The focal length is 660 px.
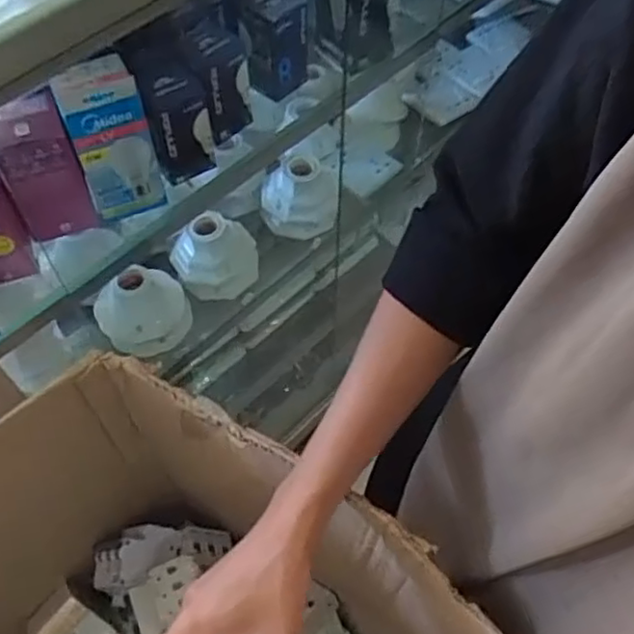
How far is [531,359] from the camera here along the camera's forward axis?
0.306 metres

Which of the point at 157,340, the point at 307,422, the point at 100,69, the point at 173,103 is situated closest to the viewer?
the point at 100,69

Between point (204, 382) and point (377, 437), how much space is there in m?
0.663

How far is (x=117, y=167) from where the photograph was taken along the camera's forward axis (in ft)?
1.931

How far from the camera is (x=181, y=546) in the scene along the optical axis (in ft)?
2.205

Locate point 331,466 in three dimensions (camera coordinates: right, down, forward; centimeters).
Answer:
(0.8, 8.5, 37.1)

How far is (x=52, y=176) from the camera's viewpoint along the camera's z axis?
0.558 meters

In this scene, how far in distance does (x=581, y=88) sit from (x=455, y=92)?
840mm

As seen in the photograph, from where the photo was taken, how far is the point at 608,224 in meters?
0.248

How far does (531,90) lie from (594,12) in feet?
0.168

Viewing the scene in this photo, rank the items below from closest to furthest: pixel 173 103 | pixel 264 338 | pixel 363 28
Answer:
pixel 173 103
pixel 363 28
pixel 264 338

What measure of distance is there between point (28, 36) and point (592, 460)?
383mm

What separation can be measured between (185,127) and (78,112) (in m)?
0.111

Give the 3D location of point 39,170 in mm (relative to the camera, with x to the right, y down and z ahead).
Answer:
(-231, -121, 551)

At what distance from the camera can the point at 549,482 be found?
0.998ft

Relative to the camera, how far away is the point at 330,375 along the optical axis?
1.286 m

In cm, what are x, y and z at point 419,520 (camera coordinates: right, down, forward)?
(7.8, 15.6, 49.9)

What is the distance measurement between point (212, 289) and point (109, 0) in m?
0.465

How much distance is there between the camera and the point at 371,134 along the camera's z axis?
98.7 cm

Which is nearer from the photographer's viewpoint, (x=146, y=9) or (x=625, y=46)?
(x=625, y=46)

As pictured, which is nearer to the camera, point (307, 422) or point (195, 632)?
point (195, 632)

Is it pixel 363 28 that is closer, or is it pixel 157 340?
pixel 363 28

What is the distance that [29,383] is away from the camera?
77.1cm
